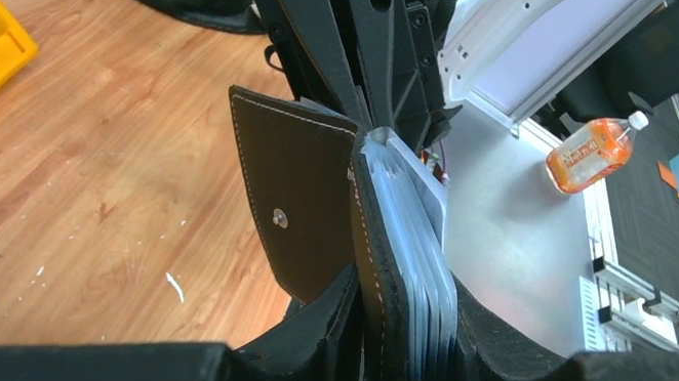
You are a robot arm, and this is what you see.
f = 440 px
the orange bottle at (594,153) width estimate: 10.4 centimeters
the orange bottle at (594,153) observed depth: 83.7 centimeters
